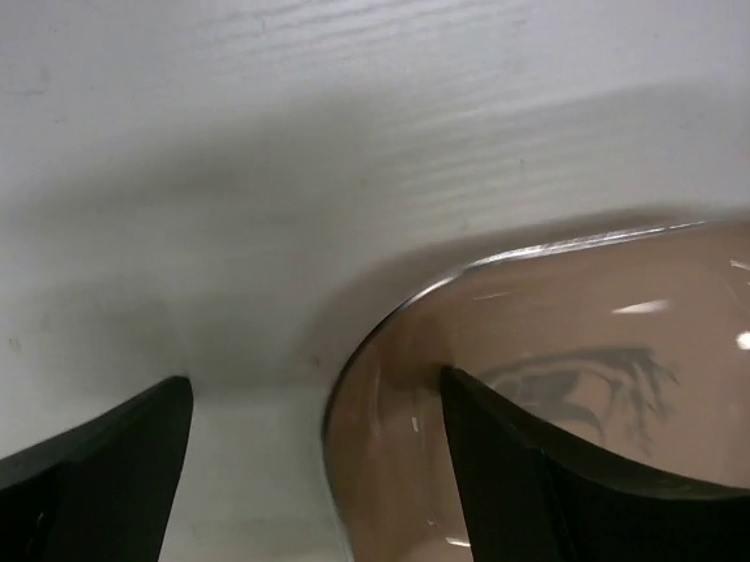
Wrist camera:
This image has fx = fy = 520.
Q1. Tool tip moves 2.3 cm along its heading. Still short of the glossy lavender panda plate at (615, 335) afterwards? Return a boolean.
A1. false

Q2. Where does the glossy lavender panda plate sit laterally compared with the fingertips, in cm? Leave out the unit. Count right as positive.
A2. 8.6

